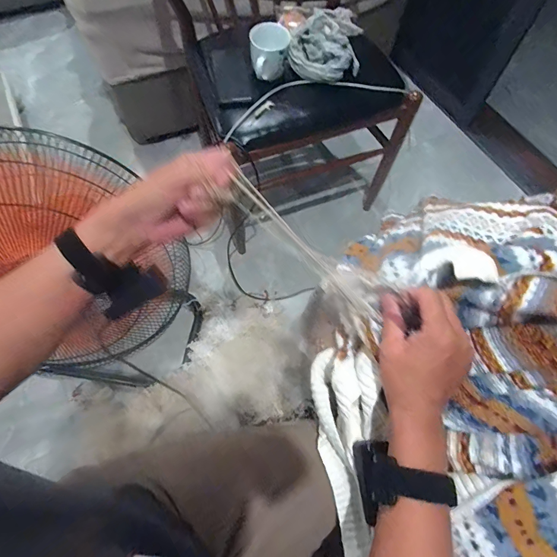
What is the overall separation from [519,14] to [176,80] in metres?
1.075

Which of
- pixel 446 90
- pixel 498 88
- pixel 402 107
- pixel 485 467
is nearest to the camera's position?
pixel 485 467

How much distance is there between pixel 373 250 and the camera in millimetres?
429

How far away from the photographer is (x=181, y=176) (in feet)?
1.033

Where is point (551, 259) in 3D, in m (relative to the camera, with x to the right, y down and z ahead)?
(0.228, -0.016, 0.290)

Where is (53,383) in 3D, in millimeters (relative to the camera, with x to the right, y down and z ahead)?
(-545, 255, 844)

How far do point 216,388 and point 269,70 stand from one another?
0.724 meters

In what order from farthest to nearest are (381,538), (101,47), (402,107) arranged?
1. (101,47)
2. (402,107)
3. (381,538)

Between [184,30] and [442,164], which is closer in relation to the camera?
[184,30]

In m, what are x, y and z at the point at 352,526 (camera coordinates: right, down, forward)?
(0.078, 0.263, 0.369)

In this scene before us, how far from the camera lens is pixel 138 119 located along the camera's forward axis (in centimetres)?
128.3

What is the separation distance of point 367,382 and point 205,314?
0.669 meters

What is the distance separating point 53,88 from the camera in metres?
1.316

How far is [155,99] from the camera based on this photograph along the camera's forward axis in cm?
124.1

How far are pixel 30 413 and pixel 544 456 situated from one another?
0.959m

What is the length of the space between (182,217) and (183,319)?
665 millimetres

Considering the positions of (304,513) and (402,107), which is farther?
(402,107)

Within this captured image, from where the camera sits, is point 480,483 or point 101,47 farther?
point 101,47

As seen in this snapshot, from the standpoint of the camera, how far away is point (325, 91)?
757mm

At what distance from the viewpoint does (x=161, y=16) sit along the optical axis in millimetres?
853

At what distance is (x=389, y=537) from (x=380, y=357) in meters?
0.139

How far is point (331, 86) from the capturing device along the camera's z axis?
0.753 m

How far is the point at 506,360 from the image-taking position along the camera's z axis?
12.52 inches
